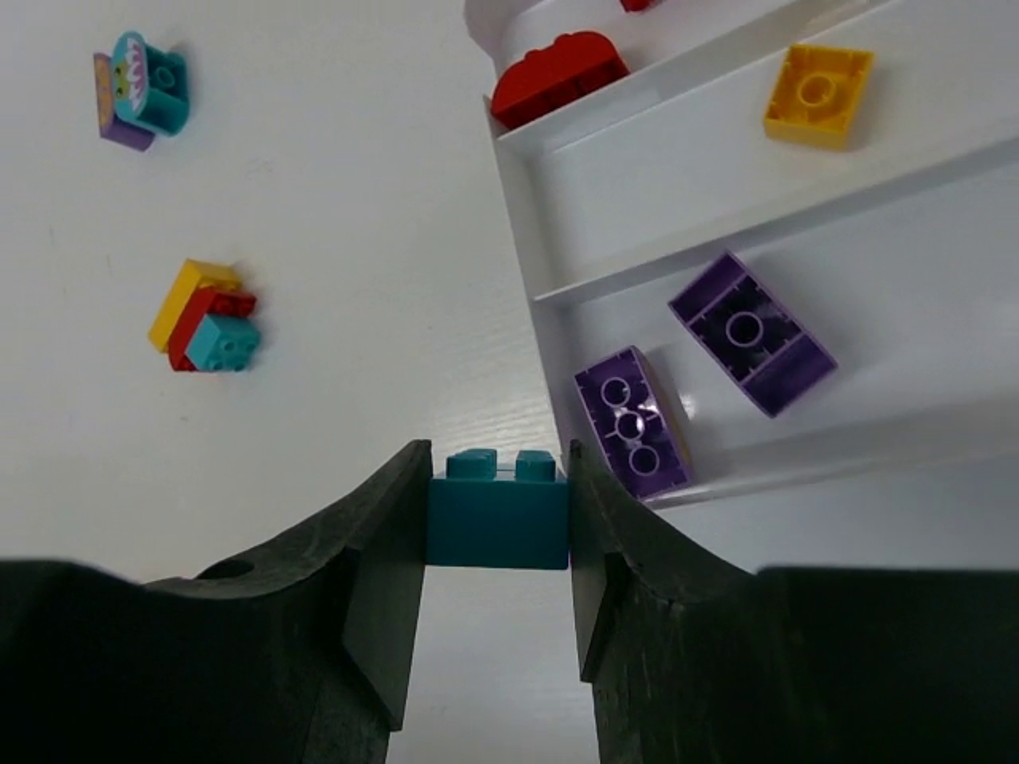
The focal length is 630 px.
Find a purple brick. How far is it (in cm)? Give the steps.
Position in the image: (734, 317)
Edges: (700, 277), (803, 392)
Apparent span = √((803 − 700)² + (392 − 277)²) = 154 px
Real span ≈ 6.0 cm
Depth = focal length × real span ÷ apparent span = 630 × 6.0 ÷ 154 = 24.5 cm
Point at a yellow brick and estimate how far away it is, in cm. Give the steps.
Position in the image: (196, 274)
Edges: (152, 327), (221, 266)
Apparent span = √((221 − 152)² + (327 − 266)²) = 92 px
Real span ≈ 6.2 cm
Depth = focal length × real span ÷ apparent span = 630 × 6.2 ÷ 92 = 42.5 cm
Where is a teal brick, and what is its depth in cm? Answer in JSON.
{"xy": [494, 516], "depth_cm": 13.6}
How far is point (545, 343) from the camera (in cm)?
28.2
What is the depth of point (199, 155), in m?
0.439
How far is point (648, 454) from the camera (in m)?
0.268
